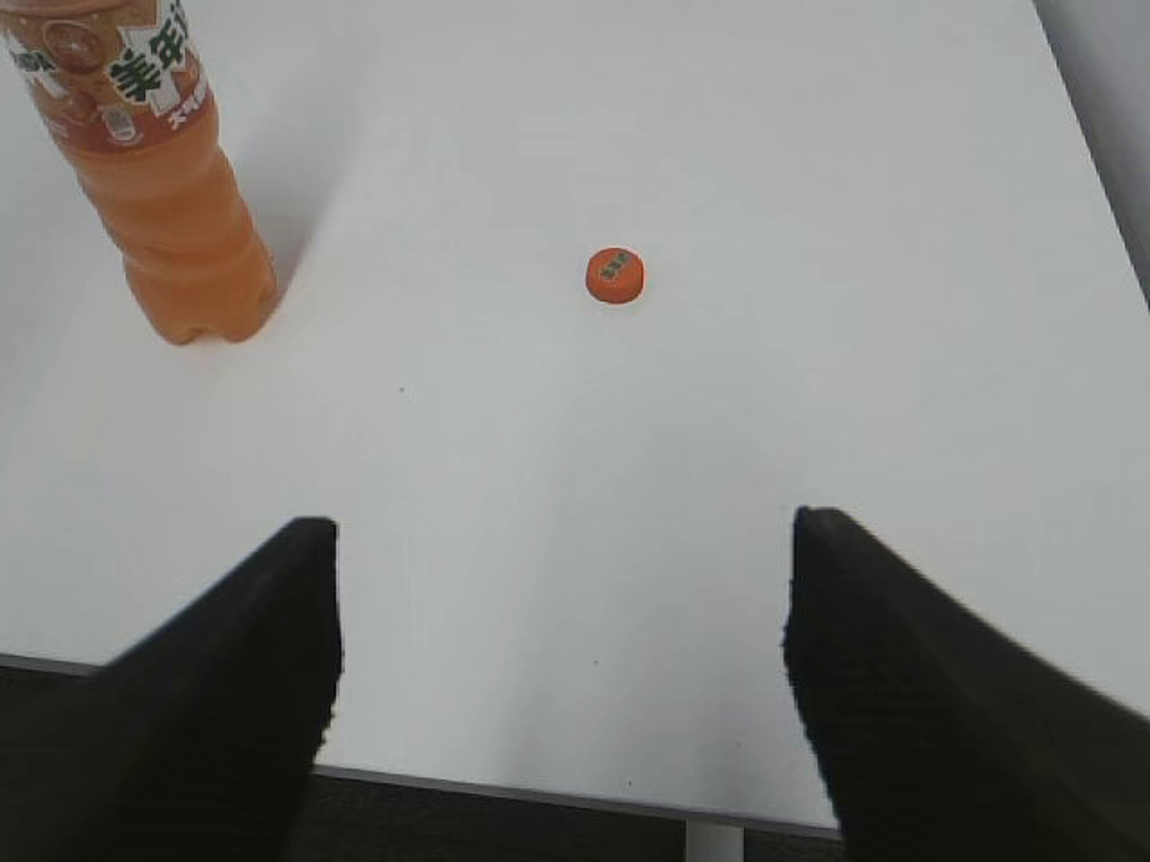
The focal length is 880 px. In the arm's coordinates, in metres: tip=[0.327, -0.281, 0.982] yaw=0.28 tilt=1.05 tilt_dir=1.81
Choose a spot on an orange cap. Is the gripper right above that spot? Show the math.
Orange cap: pixel (617, 273)
Going straight down, the gripper lands at: (515, 852)
Error right in the image ≈ 0.043 m
Error up in the image ≈ 0.255 m
Image right, in the arm's axes = (cos(yaw), sin(yaw)) = (cos(0.28), sin(0.28)) = (0.961, 0.276)
Image up, in the arm's axes = (-sin(yaw), cos(yaw)) = (-0.276, 0.961)
Move = error right * image right + error up * image up = 0.043 * (0.961, 0.276) + 0.255 * (-0.276, 0.961) = (-0.029, 0.257) m
New position = tip + move = (0.327, -0.281) + (-0.029, 0.257) = (0.298, -0.024) m
Distance to move = sqrt((-0.029)^2 + 0.257^2) = 0.259 m
Lined up (within 0.02 m)? 0.259 >= 0.02, so no
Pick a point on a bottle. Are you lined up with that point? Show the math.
Bottle: pixel (110, 67)
Going straight down, the gripper lands at: (515, 852)
Error right in the image ≈ -0.149 m
Error up in the image ≈ 0.224 m
Image right, in the arm's axes = (cos(yaw), sin(yaw)) = (cos(0.28), sin(0.28)) = (0.961, 0.276)
Image up, in the arm's axes = (-sin(yaw), cos(yaw)) = (-0.276, 0.961)
Move = error right * image right + error up * image up = -0.149 * (0.961, 0.276) + 0.224 * (-0.276, 0.961) = (-0.205, 0.174) m
New position = tip + move = (0.327, -0.281) + (-0.205, 0.174) = (0.122, -0.107) m
Distance to move = sqrt((-0.205)^2 + 0.174^2) = 0.269 m
Lined up (within 0.02 m)? 0.269 >= 0.02, so no
